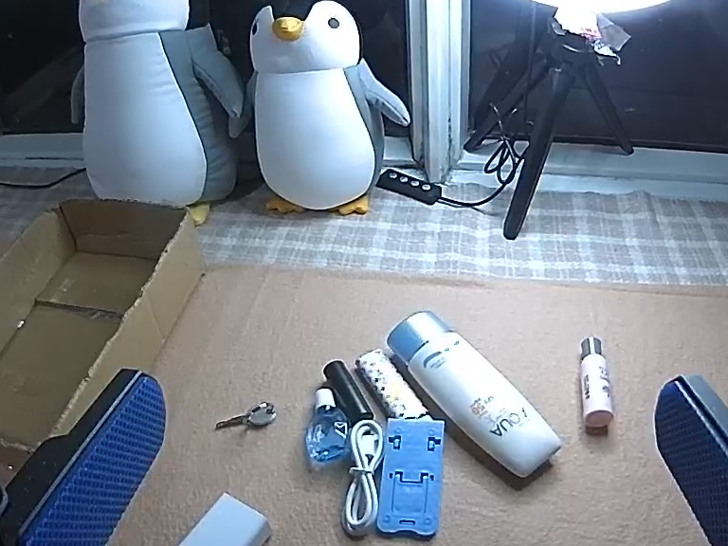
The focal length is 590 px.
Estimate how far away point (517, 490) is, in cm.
33.5
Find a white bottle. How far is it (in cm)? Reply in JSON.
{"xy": [439, 358], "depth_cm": 39.4}
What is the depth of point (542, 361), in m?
0.423
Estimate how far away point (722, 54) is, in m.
0.564
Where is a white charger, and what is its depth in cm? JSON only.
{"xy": [227, 537], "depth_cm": 28.7}
